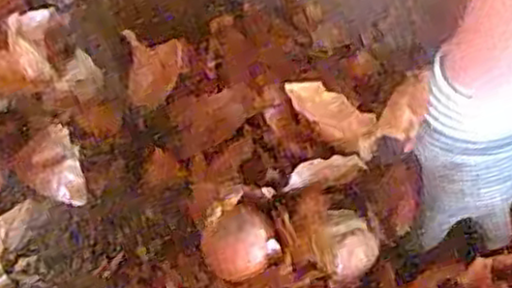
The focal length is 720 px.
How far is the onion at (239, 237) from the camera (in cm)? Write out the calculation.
Edge pixels: (203, 257), (272, 229)
Actual span ≈ 5.4 cm
Span in the image = √((272 − 203)² + (257 − 229)²) = 74 px
Depth = focal length × actual span ÷ span in the image = 720 × 5.4 ÷ 74 = 52.5 cm
